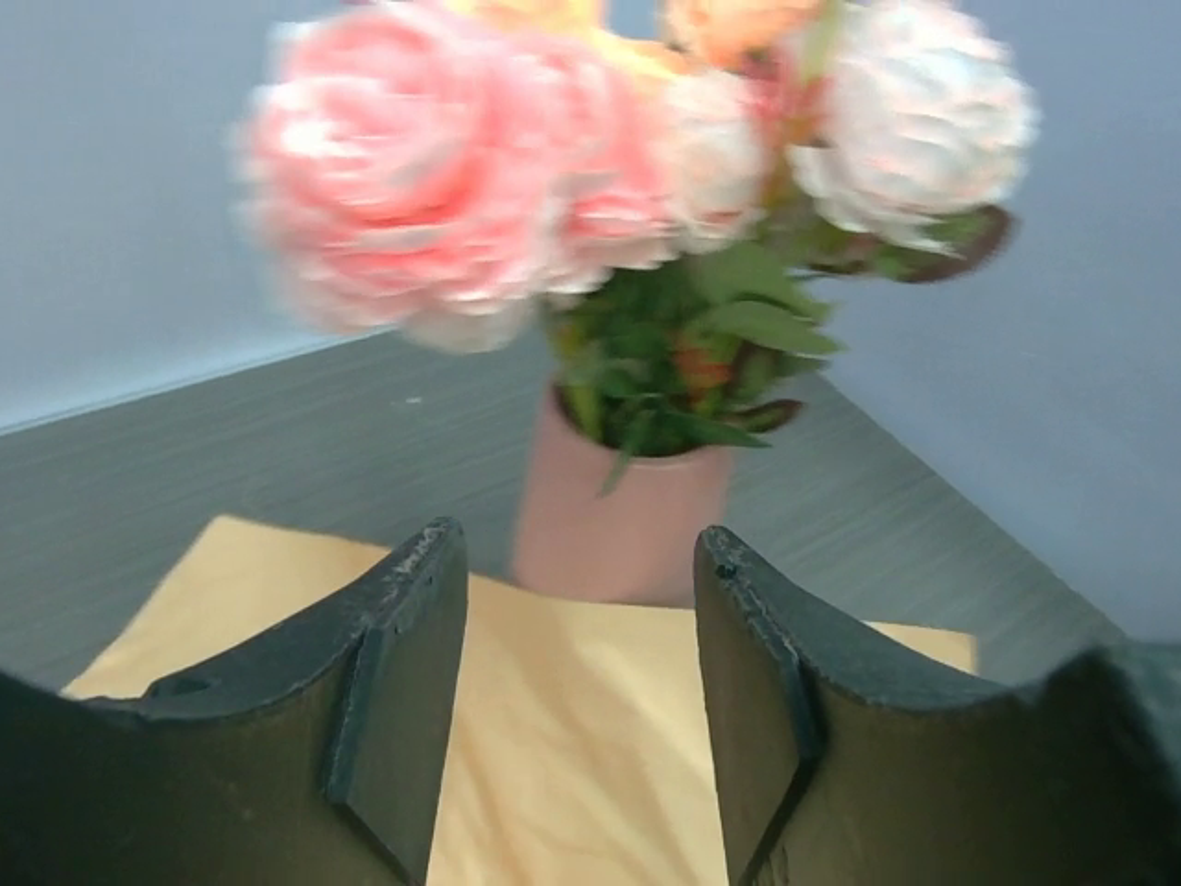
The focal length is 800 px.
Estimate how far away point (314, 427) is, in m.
0.70
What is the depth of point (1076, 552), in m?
0.68
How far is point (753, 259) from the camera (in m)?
0.24
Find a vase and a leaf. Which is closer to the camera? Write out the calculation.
Vase: at (604, 545), depth ≈ 35.5 cm
Leaf: at (761, 419), depth ≈ 31.9 cm
Compare the depths: 31.9 < 35.5
Closer: leaf
